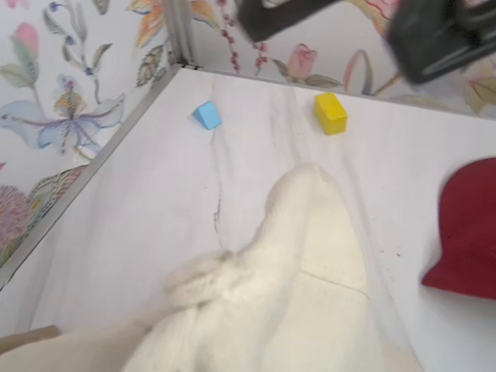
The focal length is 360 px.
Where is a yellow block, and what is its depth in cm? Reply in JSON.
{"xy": [330, 113], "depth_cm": 54.6}
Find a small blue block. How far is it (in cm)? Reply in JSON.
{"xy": [206, 113], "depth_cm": 59.1}
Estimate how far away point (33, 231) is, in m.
0.521
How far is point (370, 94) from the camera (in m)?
0.671
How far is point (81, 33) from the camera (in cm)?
55.1
